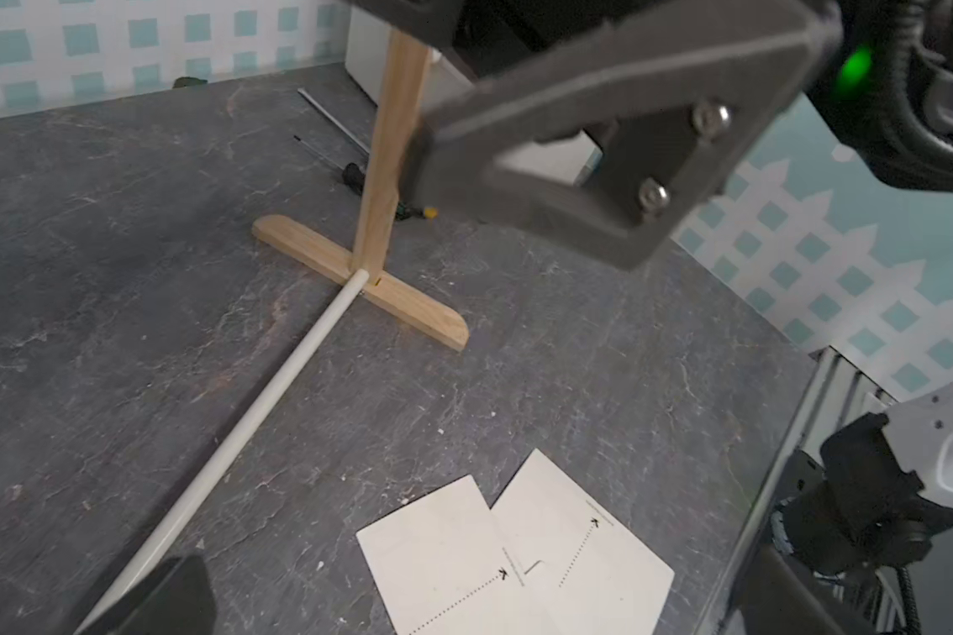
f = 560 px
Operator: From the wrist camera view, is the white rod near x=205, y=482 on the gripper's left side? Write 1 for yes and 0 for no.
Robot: 1
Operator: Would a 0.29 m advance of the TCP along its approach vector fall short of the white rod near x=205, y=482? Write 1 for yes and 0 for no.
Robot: 0
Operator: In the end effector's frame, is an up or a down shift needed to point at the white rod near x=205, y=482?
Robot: down
